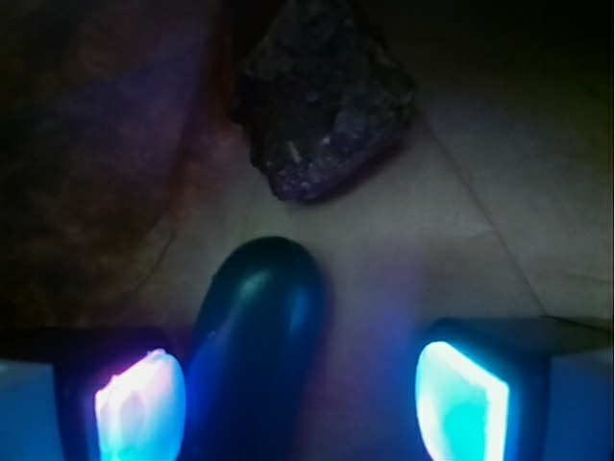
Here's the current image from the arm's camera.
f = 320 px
Say the depth of the surface at <587, 63>. 0.057 m
Along the viewing direction, how far away is the surface at <439, 286>? 0.067 m
I'd like the distance from the camera to the surface at <513, 45>. 0.062 m
Tell me the distance between the camera and the surface at <381, 188>. 0.071 m
Taking 0.034 m as the threshold, is the surface at <482, 26> beyond it from the camera? Yes
what depth is the surface at <531, 249> at 0.061 m
What's the depth to the surface at <346, 327>? 0.073 m
